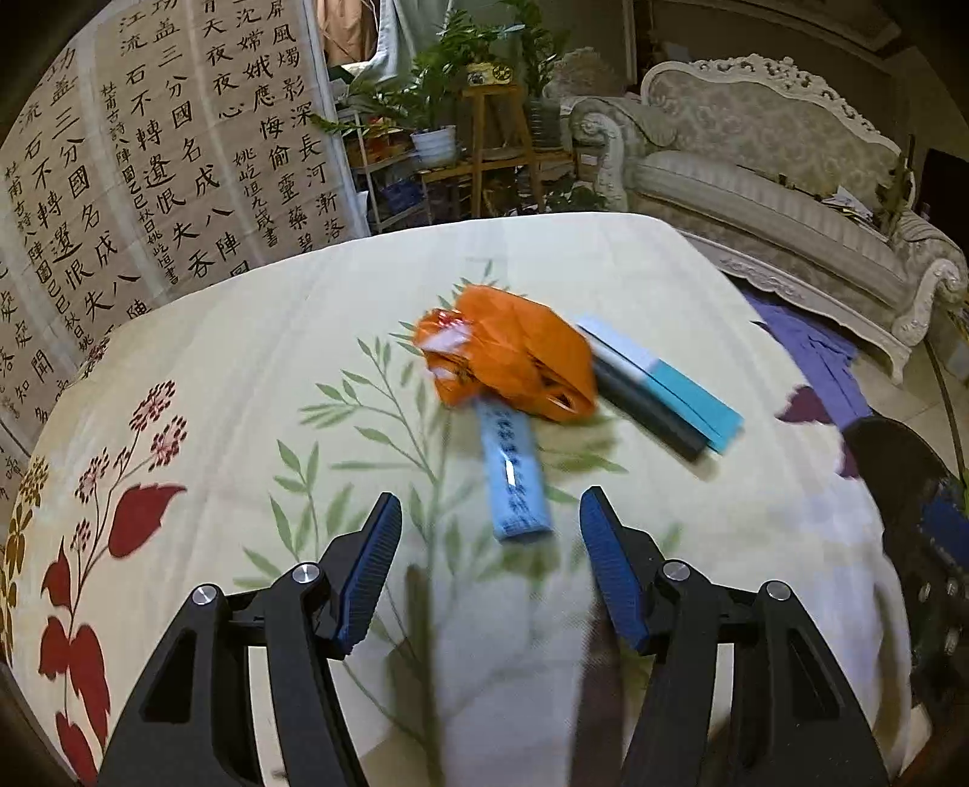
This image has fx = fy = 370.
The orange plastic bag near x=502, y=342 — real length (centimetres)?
7.6 centimetres.
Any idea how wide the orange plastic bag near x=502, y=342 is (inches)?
1.6 inches.
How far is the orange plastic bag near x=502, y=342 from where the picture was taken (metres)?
0.139 metres.
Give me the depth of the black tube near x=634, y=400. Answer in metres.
0.156 metres.
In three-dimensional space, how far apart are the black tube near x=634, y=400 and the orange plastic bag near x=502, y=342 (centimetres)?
6.5 centimetres.
